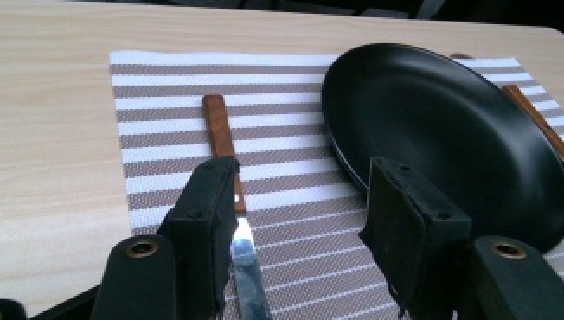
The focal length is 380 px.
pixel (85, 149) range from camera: 23.0 cm.
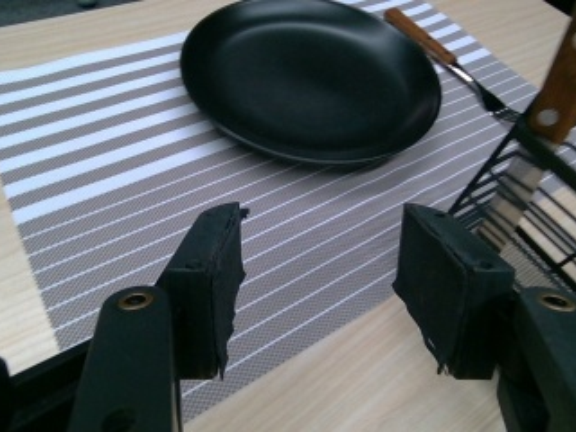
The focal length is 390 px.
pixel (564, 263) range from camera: 25.3 cm.
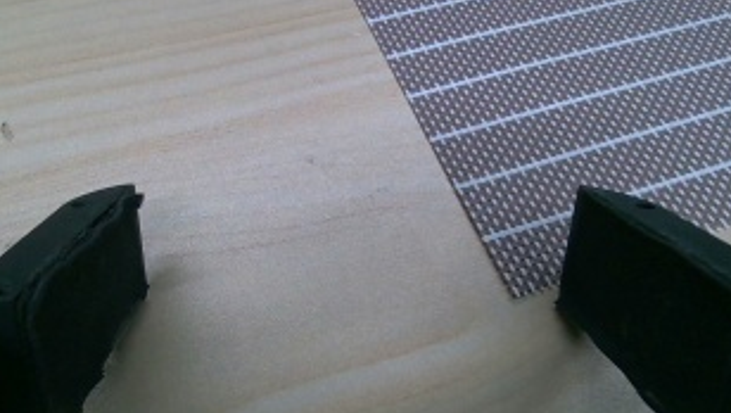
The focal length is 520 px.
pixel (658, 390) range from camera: 7.5 cm.
